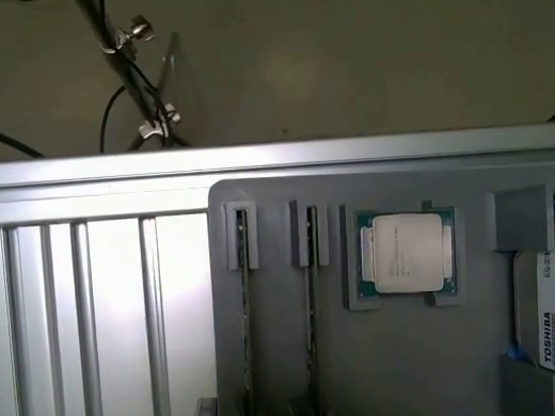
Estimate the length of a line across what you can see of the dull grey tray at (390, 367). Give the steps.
True span ≈ 16.9 cm
Edges: (215, 334), (511, 315)
Span in pixels = sqrt((511 - 215)^2 + (334 - 315)^2) = 297 px
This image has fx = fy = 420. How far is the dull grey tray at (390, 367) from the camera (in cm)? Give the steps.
Distance = focal length * true span / span in pixels = 420 * 16.9 / 297 = 23.9 cm
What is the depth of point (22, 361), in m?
0.245
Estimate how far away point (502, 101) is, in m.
1.105
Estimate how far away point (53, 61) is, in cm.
108.0
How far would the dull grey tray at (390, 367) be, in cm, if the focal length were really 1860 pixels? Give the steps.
Distance = focal length * true span / span in pixels = 1860 * 16.9 / 297 = 105.8 cm
